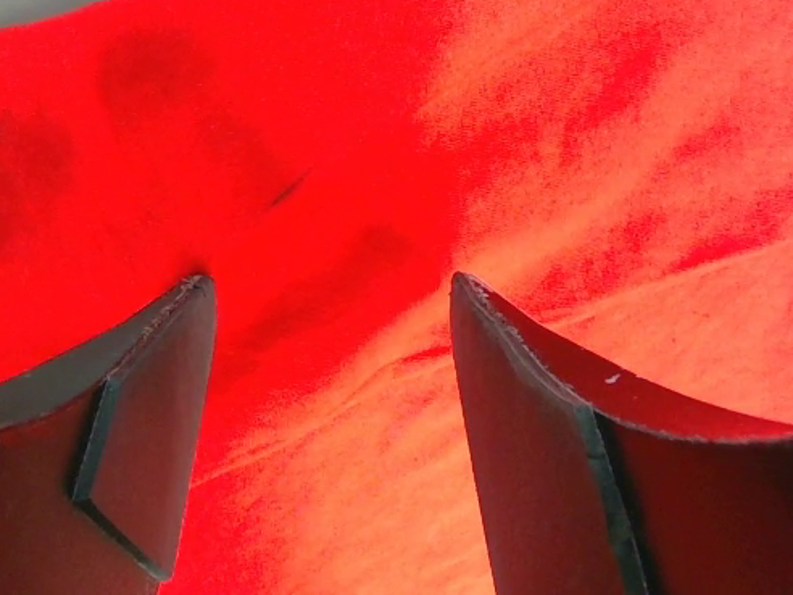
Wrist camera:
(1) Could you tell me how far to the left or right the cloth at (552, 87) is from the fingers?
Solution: Right by 54 mm
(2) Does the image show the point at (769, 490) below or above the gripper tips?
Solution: Below
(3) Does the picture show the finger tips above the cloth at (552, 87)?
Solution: No
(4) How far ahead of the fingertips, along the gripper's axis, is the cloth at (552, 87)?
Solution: Roughly 41 mm
